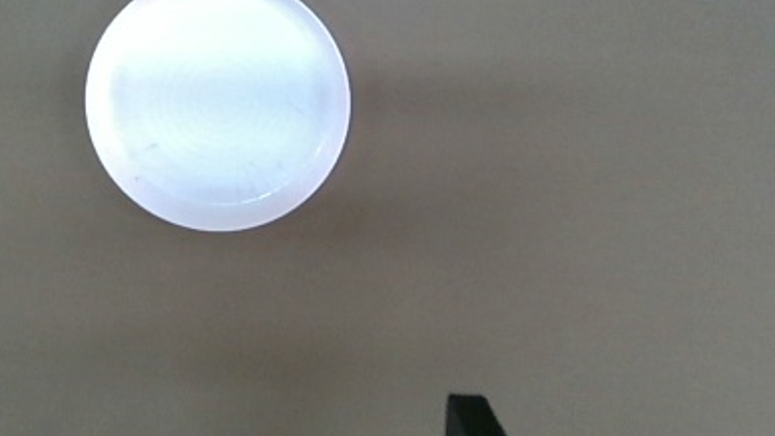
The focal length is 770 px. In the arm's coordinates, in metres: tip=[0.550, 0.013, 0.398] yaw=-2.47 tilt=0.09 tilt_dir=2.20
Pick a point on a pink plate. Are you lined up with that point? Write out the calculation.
Pink plate: pixel (218, 102)
Spot straight below the gripper: (258, 104)
Offset right in the image ≈ -0.029 m
Offset up in the image ≈ 0.002 m
Image right, in the arm's axes = (cos(yaw), sin(yaw)) = (cos(-2.47), sin(-2.47)) = (-0.783, -0.622)
Image up, in the arm's axes = (-sin(yaw), cos(yaw)) = (0.622, -0.783)
Move = offset right · image right + offset up · image up = -0.029 · (-0.783, -0.622) + 0.002 · (0.622, -0.783) = (0.024, 0.016) m
Goal = tip + move = (0.550, 0.013) + (0.024, 0.016) = (0.574, 0.029) m
Length of the move = √(0.024² + 0.016²) = 0.029 m
Lined up (within 0.02 m)? 0.029 ≥ 0.02, so no
